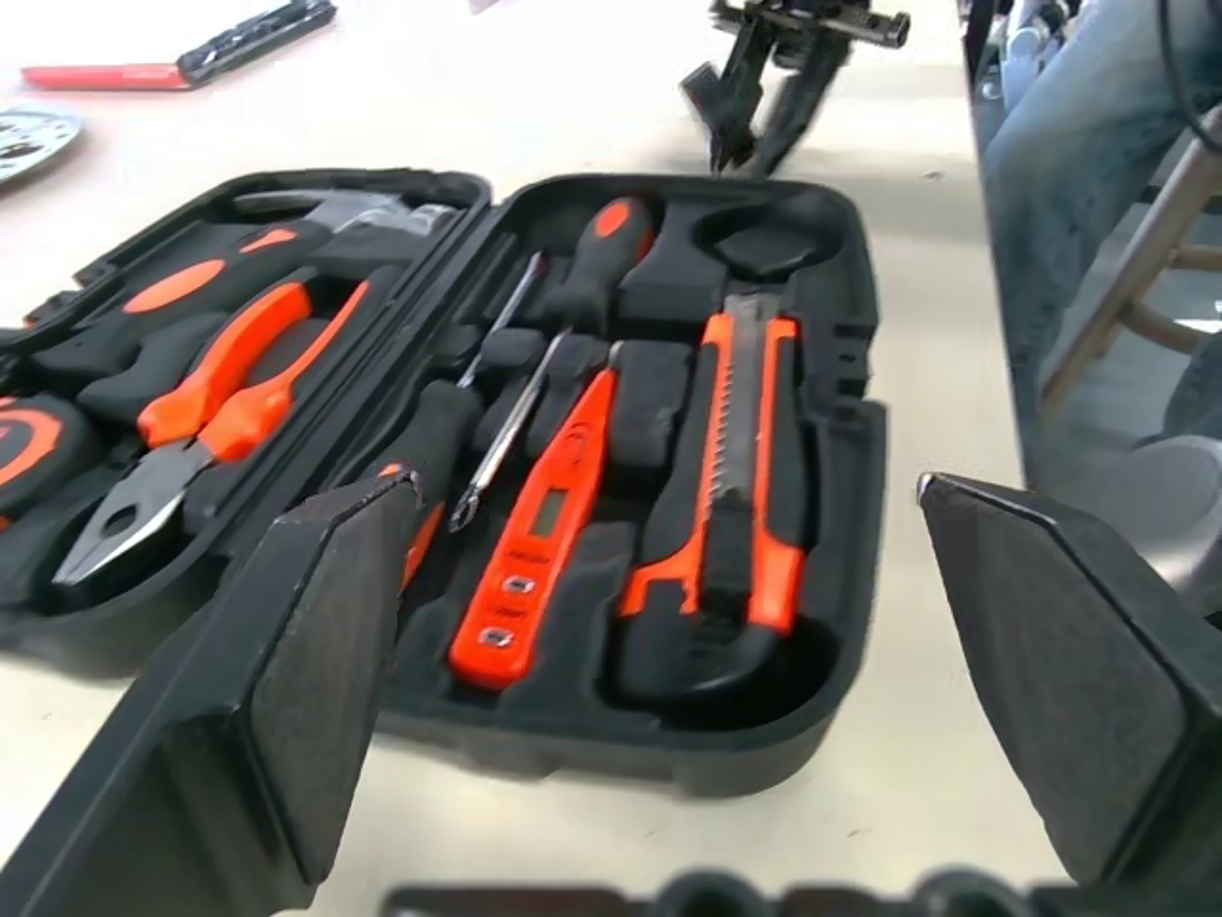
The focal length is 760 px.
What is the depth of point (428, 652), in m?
0.160
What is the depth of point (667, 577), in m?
0.168
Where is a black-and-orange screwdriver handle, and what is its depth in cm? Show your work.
Location: (214, 285)
Edges: (52, 372), (323, 227)
Apparent size = sqrt((323 - 52)^2 + (372 - 227)^2) = 307 px
Actual size ≈ 11.1 cm
Depth = focal length * actual size / apparent size = 760 * 11.1 / 307 = 27.5 cm
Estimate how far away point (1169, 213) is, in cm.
87.0
